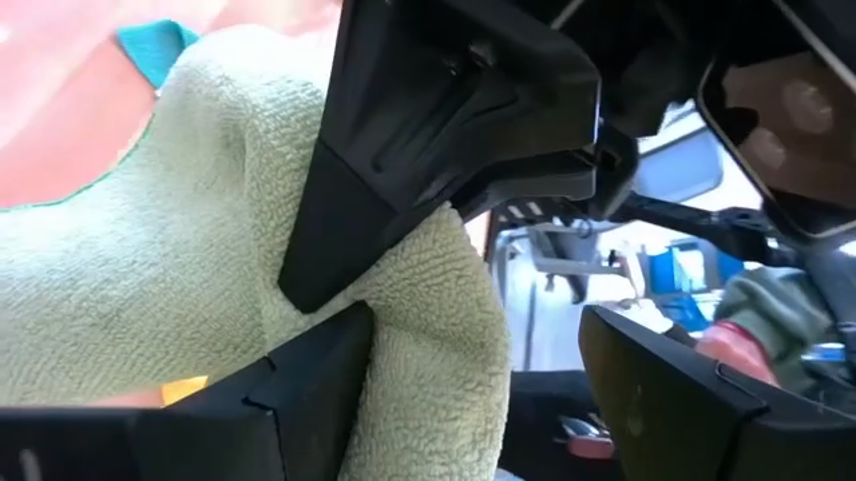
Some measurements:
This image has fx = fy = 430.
**Tell me how to nudge the arm so it's aiming right at the teal towel near (155,40). (Unit: millimetres)**
Left by 236 mm, up by 93 mm

**how far do the fingers have to go forward to get to the teal towel near (155,40)
(Unit: millimetres)**
287 mm

